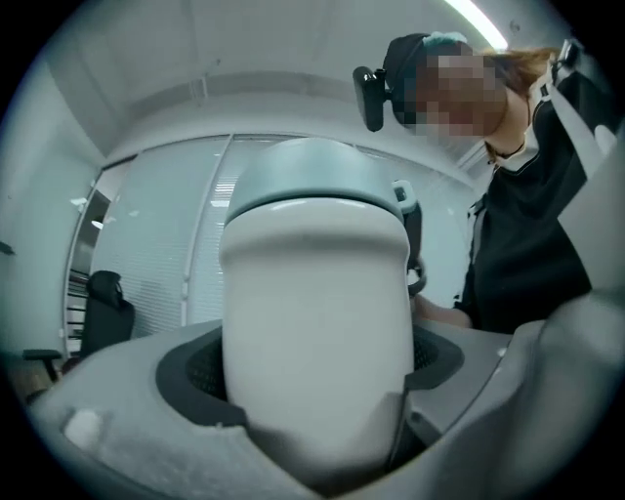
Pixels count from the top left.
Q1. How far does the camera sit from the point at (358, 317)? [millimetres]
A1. Looks like 53 mm.

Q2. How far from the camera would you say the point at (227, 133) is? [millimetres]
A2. Roughly 949 mm.

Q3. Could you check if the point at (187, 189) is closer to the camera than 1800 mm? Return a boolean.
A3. true

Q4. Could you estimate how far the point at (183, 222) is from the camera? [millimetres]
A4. The depth is 700 mm.

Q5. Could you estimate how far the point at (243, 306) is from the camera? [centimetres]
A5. Close to 5.8 cm.

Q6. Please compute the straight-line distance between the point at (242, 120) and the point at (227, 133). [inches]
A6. It comes to 9.6 in.

